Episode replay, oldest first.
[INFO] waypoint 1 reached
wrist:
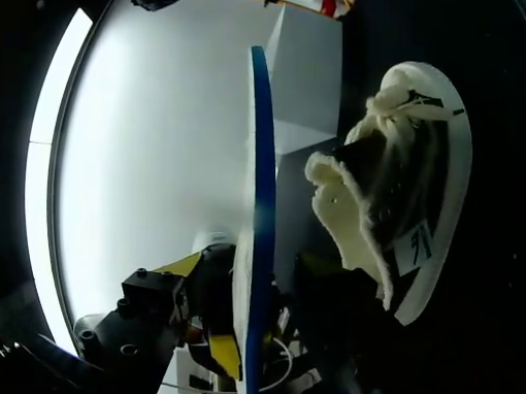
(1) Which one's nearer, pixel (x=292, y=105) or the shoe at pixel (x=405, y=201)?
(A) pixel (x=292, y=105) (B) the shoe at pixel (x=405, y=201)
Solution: B
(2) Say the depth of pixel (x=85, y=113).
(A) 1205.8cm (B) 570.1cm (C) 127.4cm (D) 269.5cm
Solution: C
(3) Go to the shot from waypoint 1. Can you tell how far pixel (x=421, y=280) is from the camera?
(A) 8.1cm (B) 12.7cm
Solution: B
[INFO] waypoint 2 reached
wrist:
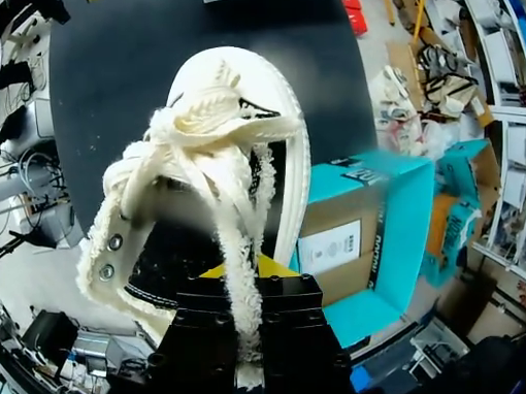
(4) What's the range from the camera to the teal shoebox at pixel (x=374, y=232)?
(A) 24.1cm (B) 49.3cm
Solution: B
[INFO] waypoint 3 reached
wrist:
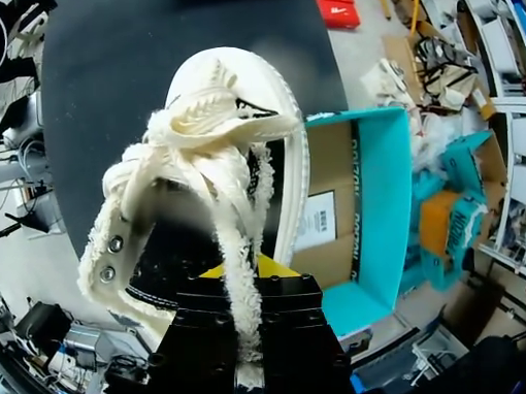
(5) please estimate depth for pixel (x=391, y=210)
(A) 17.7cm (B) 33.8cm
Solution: B
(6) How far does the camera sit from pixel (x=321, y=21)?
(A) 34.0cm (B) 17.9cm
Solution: A
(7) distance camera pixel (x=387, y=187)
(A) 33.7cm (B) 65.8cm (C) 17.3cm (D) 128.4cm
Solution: A
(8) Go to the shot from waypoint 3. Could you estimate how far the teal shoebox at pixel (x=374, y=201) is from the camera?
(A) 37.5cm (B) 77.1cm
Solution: A
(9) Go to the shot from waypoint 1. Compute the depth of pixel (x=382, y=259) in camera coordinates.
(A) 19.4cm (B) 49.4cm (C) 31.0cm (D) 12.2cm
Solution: D
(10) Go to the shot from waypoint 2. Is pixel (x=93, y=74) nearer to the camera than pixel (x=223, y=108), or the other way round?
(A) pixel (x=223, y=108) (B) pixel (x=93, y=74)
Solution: A
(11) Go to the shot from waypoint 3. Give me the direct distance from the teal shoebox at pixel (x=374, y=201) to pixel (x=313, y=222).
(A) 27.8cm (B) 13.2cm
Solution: B
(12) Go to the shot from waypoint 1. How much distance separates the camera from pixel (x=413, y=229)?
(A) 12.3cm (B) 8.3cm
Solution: A
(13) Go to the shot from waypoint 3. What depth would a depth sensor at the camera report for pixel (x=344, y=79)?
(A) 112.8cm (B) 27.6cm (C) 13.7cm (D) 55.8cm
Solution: A
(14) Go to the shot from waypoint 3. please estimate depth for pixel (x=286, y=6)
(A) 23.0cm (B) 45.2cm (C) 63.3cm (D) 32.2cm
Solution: D
